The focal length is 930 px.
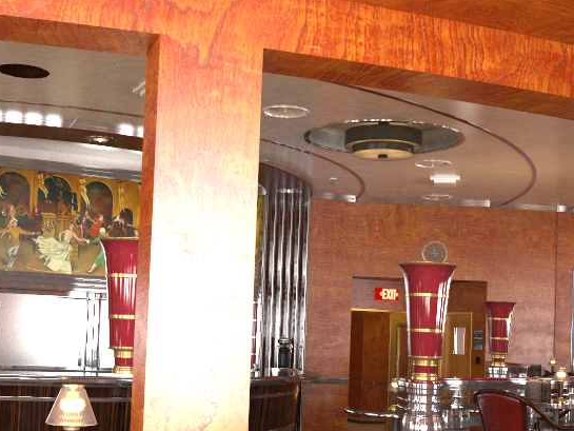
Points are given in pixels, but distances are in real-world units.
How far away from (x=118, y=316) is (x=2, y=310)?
7.47m

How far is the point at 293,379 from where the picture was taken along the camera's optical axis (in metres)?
11.0

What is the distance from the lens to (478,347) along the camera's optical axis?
546 inches

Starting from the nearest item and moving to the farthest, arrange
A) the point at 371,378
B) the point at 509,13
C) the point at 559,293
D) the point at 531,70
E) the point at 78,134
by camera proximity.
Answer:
the point at 509,13 → the point at 531,70 → the point at 78,134 → the point at 559,293 → the point at 371,378

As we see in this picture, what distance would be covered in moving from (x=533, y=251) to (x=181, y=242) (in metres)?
11.9

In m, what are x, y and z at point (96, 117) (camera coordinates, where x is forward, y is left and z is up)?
(9.32, 1.89, 0.96)

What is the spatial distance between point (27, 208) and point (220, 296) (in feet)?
31.7

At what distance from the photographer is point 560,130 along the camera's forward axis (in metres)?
9.18

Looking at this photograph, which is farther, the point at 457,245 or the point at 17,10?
the point at 457,245

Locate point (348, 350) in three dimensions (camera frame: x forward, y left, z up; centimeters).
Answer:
(1372, -90, -199)

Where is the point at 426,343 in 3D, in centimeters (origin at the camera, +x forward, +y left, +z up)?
(595, -89, -82)

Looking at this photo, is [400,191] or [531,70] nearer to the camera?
[531,70]

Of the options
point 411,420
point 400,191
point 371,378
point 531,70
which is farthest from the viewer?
point 371,378

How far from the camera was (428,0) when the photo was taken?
3.20m

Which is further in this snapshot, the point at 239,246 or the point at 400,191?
the point at 400,191

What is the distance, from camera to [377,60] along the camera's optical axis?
3251 mm

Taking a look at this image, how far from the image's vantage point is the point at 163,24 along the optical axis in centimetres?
300

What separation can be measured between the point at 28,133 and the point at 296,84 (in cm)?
342

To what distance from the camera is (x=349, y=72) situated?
3347mm

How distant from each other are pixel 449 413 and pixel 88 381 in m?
3.95

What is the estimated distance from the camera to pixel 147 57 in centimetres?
322

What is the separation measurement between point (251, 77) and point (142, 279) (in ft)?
2.44

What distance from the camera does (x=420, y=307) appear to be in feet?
19.6
